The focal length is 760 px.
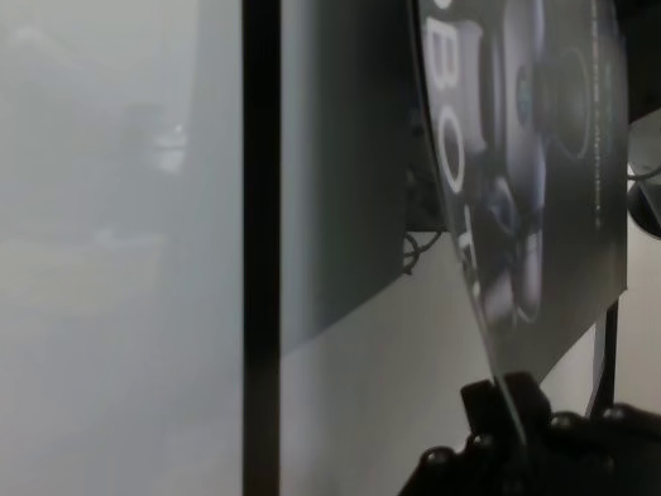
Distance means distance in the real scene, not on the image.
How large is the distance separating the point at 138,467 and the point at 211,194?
49 millimetres

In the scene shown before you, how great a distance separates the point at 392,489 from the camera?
0.805 ft

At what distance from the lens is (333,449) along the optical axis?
199 millimetres

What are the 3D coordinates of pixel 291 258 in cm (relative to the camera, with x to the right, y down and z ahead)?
(-0.9, 0.2, 17.1)

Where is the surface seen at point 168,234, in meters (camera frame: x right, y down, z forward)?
(-0.027, -0.002, 0.128)

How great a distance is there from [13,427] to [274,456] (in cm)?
7.4

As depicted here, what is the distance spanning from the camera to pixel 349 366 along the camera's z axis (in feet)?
0.682

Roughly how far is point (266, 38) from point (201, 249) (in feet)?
0.153

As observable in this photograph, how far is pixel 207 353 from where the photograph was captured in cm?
14.1

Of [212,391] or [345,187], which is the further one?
[345,187]

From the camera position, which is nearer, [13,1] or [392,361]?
[13,1]

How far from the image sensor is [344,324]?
0.203m

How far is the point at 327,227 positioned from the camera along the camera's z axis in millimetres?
189

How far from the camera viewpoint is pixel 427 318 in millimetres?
278

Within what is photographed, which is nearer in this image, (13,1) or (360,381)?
(13,1)

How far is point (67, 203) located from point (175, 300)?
0.029 metres

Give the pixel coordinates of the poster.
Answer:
[542, 91]

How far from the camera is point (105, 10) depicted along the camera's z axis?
11.2 cm
